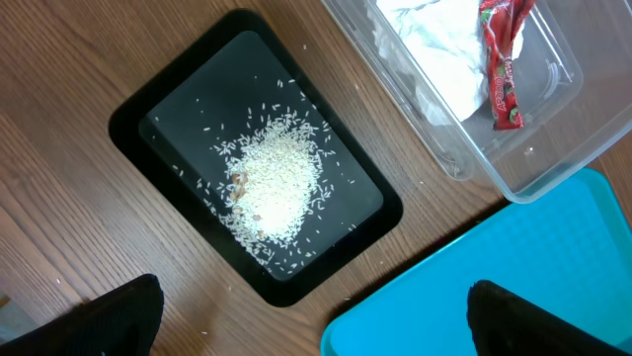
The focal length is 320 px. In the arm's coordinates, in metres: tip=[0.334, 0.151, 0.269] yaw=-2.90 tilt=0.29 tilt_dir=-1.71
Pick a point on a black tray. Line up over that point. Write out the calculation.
Black tray: pixel (220, 79)
Spot straight below the gripper: (291, 162)
Error right in the image ~ -0.074 m
Error up in the image ~ 0.090 m
Image right, in the arm's axes = (cos(yaw), sin(yaw)) = (cos(-2.90), sin(-2.90)) = (-0.971, -0.239)
Image up, in the arm's axes = (-sin(yaw), cos(yaw)) = (0.239, -0.971)
Move = error right * image right + error up * image up = -0.074 * (-0.971, -0.239) + 0.090 * (0.239, -0.971) = (0.093, -0.070) m
Target = tip + move = (0.334, 0.151) + (0.093, -0.070) = (0.427, 0.081) m
Distance to move = sqrt(0.093**2 + (-0.070)**2) = 0.116 m
Lined up to begin with (within 0.02 m)? 0.116 >= 0.02, so no
